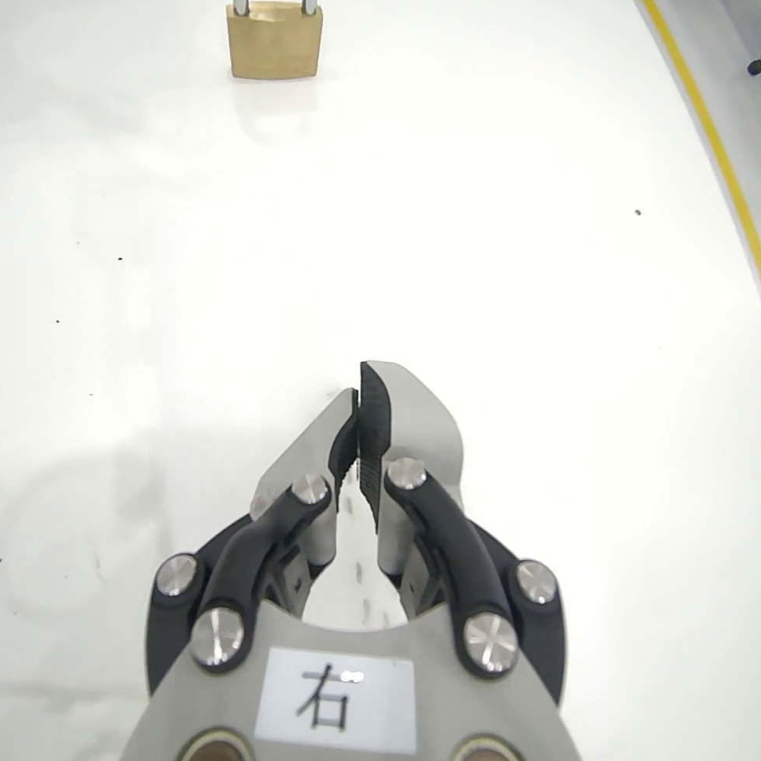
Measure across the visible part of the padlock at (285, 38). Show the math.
Actual size ≈ 4.4 cm
Edges: (229, 38), (320, 38)
Size in the image = 320 − 229 = 91 px
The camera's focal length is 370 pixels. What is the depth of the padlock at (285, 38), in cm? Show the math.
Depth = focal length × actual size / size in the image = 370 × 4.4 / 91 = 17.9 cm
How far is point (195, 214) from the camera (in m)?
0.173
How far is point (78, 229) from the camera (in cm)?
16.4
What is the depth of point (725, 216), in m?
0.239
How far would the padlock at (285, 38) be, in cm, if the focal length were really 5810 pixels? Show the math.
Depth = focal length × actual size / size in the image = 5810 × 4.4 / 91 = 280.9 cm
